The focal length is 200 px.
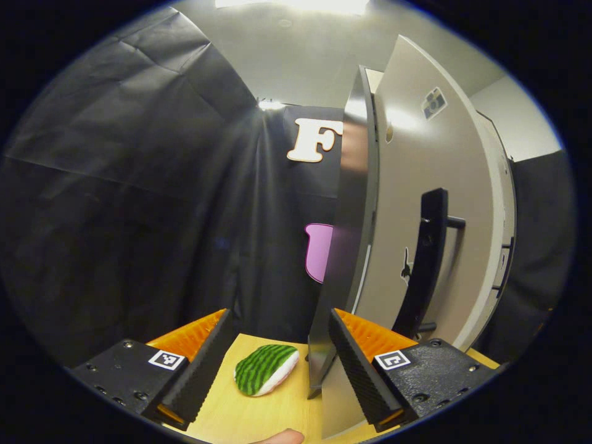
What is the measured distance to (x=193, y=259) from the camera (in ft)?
2.107

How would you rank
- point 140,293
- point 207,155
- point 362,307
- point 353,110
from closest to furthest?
point 362,307
point 140,293
point 353,110
point 207,155

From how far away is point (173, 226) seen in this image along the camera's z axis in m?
0.512

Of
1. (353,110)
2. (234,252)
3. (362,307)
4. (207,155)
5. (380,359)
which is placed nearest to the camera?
(380,359)

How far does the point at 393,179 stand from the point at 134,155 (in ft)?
1.716

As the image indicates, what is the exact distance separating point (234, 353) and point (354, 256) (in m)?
0.646

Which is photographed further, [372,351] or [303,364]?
[303,364]

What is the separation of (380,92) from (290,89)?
954mm

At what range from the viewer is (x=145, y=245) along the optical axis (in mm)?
399

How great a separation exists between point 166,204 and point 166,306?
1.238ft

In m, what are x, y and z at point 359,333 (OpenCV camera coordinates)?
(0.043, 0.081, 0.104)

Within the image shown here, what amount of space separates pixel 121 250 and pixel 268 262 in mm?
704

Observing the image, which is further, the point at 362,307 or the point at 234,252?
the point at 234,252

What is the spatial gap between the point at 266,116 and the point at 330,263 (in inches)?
39.46

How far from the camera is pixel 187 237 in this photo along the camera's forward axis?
0.591 meters

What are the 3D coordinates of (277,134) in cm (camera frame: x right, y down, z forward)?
(-9.5, -56.7, 101.3)

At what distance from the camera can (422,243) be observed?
4.90 inches

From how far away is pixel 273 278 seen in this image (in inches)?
37.21

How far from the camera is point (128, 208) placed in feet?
1.071

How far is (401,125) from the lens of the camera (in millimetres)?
242

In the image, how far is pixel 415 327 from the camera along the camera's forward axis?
101mm

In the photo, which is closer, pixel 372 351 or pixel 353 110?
pixel 372 351

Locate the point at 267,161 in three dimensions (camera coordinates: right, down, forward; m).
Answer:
(-0.145, -0.364, 0.996)
